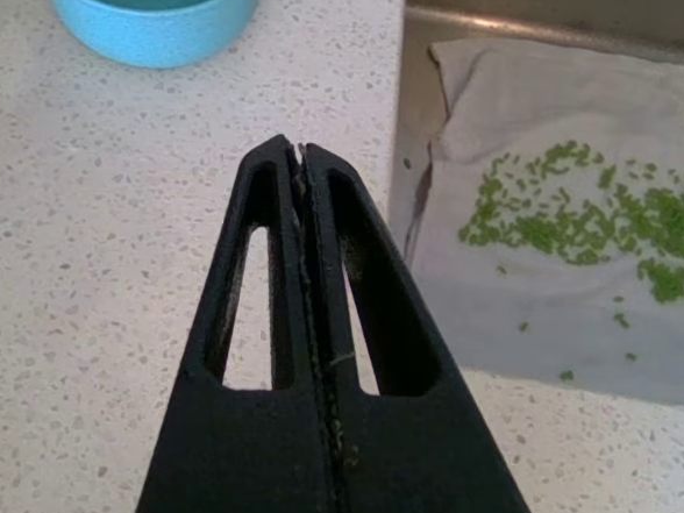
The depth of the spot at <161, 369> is 306 millimeters.
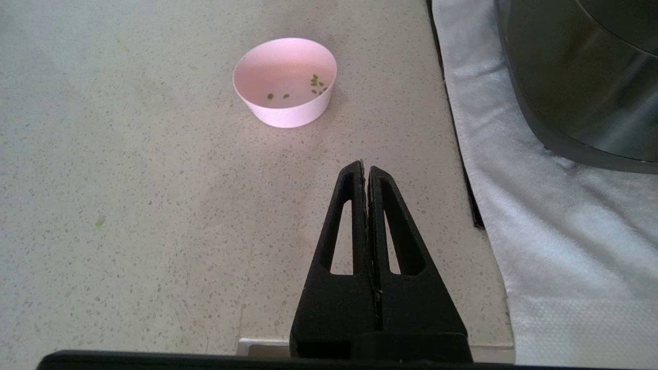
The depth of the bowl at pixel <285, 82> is 414 millimeters.
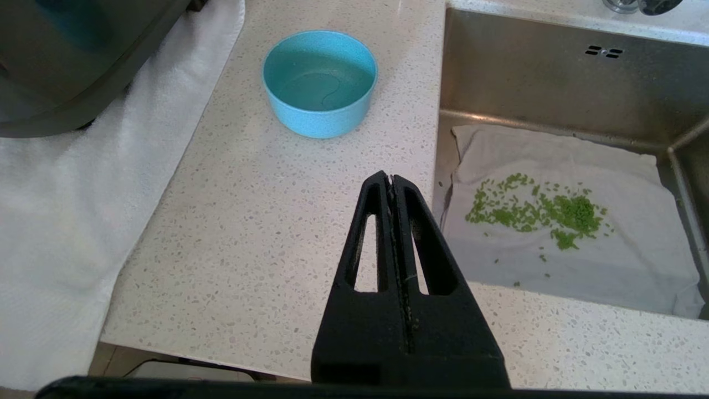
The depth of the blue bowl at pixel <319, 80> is 399 millimeters.
